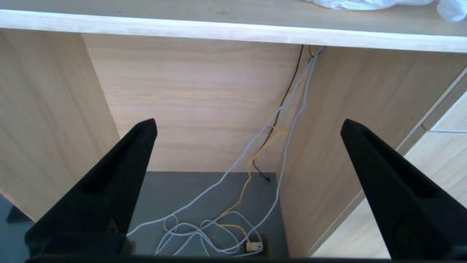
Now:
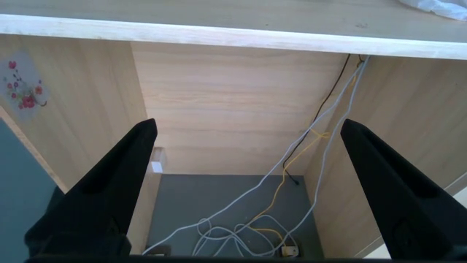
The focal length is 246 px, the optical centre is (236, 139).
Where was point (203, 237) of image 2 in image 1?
[169, 233]
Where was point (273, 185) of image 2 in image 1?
[241, 182]
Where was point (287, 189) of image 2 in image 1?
[256, 186]
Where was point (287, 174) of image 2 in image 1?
[257, 171]
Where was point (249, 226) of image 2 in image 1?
[216, 222]
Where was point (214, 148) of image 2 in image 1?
[181, 145]
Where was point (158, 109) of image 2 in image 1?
[119, 106]
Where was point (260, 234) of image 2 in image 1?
[226, 229]
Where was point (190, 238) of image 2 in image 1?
[155, 234]
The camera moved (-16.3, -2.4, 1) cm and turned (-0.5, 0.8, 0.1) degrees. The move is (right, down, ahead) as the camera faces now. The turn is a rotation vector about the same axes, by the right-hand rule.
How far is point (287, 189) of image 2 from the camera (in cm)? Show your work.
Same point in image 1: (256, 186)
Lens distortion: small
With the camera's turn undone = (256, 186) rotated by (0.5, -0.8, -0.1) degrees = (253, 184)
Shift in x = 253 - 287 = -34 px
Pixels from centre = 253 - 236 = 17 px
Depth = (focal length × move right - pixels from centre × move ahead) / shift = (246 × (-16.3) - 17 × 1) / (-34) = (-4009.8 - 17) / (-34) = -4026.8 / (-34) = 118.4 cm
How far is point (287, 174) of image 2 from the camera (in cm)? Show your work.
Same point in image 1: (257, 171)
Lens distortion: small
With the camera's turn undone = (257, 171) rotated by (0.5, -0.8, -0.1) degrees = (254, 169)
Shift in x = 254 - 287 = -33 px
Pixels from centre = 254 - 236 = 18 px
Depth = (focal length × move right - pixels from centre × move ahead) / shift = (246 × (-16.3) - 18 × 1) / (-33) = (-4009.8 - 18) / (-33) = -4027.8 / (-33) = 122.1 cm
